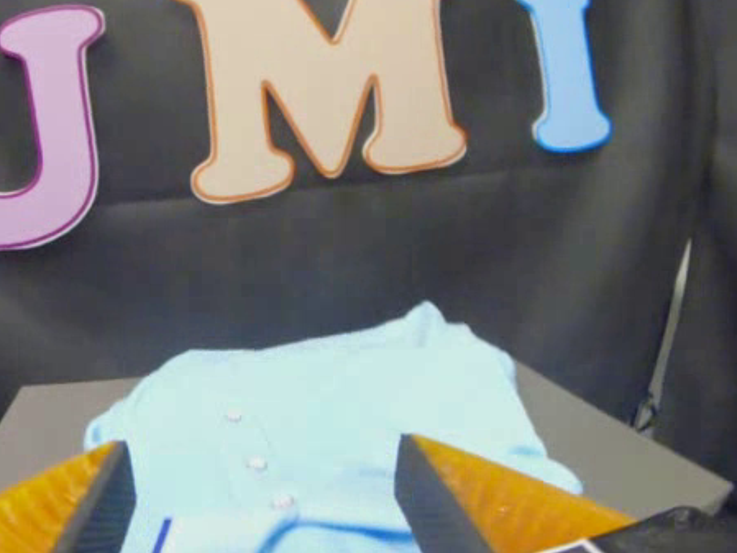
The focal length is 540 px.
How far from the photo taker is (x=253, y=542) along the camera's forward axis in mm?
178

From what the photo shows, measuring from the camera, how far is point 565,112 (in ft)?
2.267

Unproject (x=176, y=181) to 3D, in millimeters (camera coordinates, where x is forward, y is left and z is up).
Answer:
(547, 206, 117)

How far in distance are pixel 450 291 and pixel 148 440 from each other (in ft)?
1.695

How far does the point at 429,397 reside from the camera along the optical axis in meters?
0.281

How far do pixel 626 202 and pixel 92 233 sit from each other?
757 millimetres

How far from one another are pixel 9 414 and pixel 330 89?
1.582ft

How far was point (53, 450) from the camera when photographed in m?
0.280

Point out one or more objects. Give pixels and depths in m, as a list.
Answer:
- light blue polo shirt (297, 435): 0.256 m

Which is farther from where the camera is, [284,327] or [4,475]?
[284,327]

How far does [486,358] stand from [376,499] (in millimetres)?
134

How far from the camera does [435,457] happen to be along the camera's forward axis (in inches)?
5.47

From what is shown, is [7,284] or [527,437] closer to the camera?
[527,437]

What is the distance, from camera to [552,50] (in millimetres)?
655

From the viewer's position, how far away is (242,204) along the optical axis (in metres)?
0.579

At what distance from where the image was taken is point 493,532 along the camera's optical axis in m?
0.099

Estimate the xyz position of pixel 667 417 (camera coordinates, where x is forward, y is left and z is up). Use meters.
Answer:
(1.064, -0.700, -0.381)

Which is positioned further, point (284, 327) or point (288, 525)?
point (284, 327)
